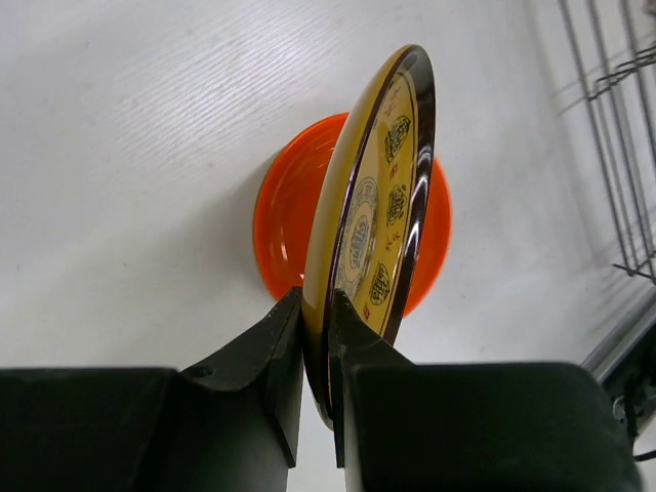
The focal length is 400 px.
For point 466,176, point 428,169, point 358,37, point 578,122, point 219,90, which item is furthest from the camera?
point 578,122

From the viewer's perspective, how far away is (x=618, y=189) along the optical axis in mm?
419

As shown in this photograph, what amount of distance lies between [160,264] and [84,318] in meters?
0.053

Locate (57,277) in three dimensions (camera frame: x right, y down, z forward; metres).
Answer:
(-0.158, 0.015, 0.229)

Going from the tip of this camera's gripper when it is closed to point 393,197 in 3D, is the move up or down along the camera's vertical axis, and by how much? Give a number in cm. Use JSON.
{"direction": "up", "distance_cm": 4.4}

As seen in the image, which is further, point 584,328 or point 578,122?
point 584,328

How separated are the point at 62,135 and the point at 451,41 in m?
0.280

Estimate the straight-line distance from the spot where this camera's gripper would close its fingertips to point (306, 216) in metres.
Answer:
0.113

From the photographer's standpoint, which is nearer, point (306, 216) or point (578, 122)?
point (306, 216)

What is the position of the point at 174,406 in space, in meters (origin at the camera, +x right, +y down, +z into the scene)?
(-0.013, 0.013, 0.034)

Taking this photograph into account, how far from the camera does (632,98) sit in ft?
1.333

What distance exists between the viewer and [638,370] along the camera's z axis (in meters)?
0.464

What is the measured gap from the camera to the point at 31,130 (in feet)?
0.705

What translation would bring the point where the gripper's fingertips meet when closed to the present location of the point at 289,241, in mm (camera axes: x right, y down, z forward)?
(-20, -23, 99)

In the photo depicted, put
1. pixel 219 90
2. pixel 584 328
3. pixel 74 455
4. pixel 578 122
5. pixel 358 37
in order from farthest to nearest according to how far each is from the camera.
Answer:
1. pixel 584 328
2. pixel 578 122
3. pixel 358 37
4. pixel 219 90
5. pixel 74 455

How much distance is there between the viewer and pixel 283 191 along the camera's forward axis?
0.788 feet

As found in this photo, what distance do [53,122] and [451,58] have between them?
0.278 metres

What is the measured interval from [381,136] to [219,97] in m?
0.127

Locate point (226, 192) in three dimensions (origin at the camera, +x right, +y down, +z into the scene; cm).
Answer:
(-6.8, -3.9, 26.1)

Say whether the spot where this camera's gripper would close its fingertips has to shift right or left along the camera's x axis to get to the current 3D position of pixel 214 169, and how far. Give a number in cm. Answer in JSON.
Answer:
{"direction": "left", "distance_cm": 6.8}

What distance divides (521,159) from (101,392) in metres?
0.390

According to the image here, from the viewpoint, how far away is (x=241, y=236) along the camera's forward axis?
0.269 metres

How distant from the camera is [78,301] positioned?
0.772ft

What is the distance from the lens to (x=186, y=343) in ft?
0.867

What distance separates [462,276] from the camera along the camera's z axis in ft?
1.154

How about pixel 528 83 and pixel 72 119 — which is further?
pixel 528 83

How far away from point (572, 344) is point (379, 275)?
1.084 feet
